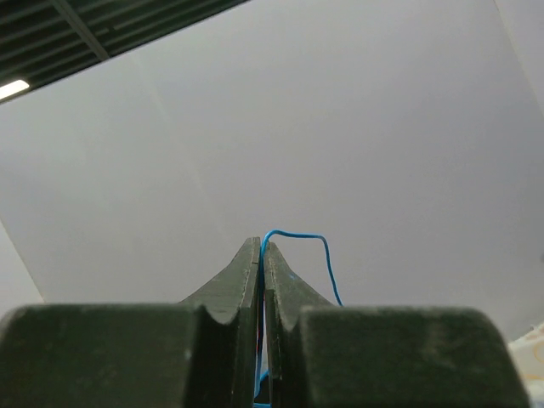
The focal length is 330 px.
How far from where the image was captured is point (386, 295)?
77.2 cm

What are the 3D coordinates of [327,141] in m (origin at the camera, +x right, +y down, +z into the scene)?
(0.141, -0.148, 0.752)

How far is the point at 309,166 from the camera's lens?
749 millimetres

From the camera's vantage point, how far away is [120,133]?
0.701m

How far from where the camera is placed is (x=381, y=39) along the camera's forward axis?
762mm

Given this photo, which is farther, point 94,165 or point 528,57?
point 528,57

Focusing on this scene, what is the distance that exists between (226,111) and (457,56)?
1.853 ft

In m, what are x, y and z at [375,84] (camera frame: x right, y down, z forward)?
(0.253, -0.281, 0.762)

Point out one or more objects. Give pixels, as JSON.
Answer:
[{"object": "blue cable", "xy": [327, 264]}]

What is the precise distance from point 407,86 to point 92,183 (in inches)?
28.95

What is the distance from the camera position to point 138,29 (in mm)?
2564

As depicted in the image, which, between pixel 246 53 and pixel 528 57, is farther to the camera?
pixel 528 57

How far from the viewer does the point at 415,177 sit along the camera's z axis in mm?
776

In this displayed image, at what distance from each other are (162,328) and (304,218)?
723 millimetres

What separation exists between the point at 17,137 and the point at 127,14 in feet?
7.758

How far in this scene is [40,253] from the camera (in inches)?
26.80

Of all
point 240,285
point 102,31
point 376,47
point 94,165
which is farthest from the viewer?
point 102,31

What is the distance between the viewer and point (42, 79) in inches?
104.28
